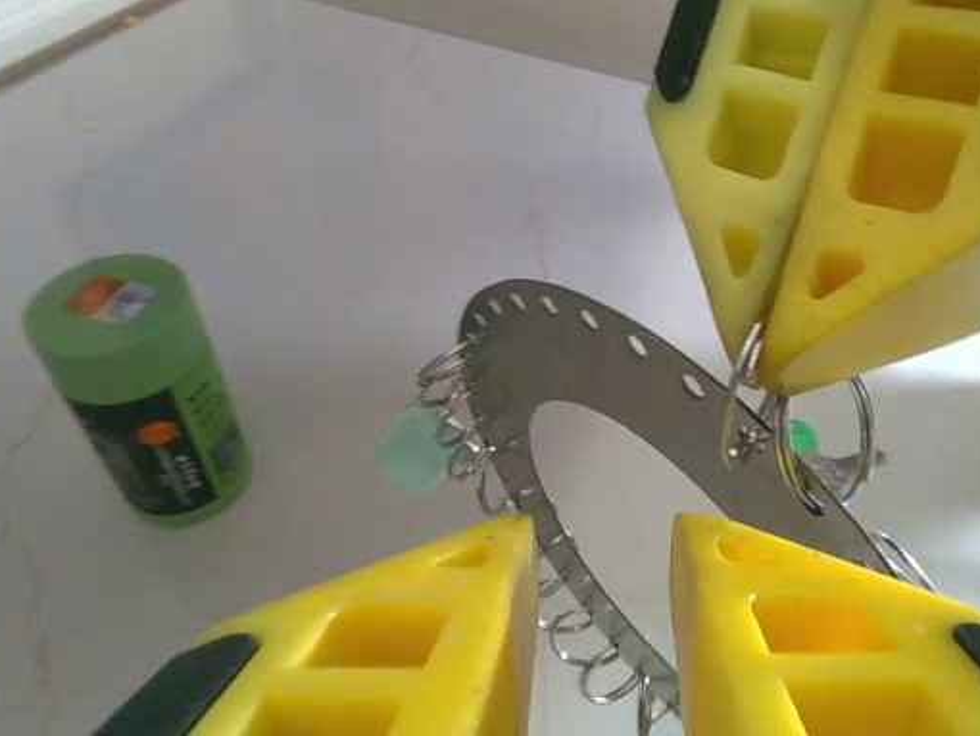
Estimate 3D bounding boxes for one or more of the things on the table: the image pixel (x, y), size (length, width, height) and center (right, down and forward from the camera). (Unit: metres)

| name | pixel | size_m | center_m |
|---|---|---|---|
| green plastic jar | [123, 341] | [0.048, 0.046, 0.107] | [-0.126, 0.014, 0.309] |

